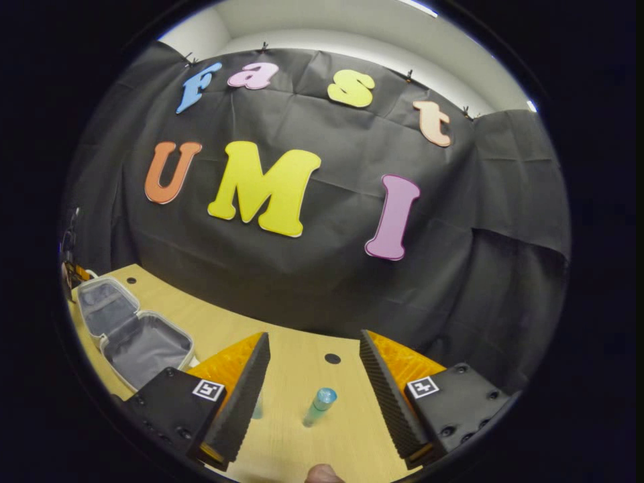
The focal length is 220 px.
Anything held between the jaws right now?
No, the jaws are open and empty.
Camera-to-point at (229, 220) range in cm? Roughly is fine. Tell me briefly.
Looks like 74 cm.
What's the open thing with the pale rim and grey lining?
It's an open case with two halves.
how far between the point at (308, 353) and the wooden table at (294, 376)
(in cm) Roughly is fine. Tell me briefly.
I'd say 14 cm.
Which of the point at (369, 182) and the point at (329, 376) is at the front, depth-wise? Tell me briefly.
Pretty sure it's the point at (329, 376).
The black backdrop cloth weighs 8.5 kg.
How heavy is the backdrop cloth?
The backdrop cloth weighs 8.5 kg.
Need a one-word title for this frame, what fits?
Letters
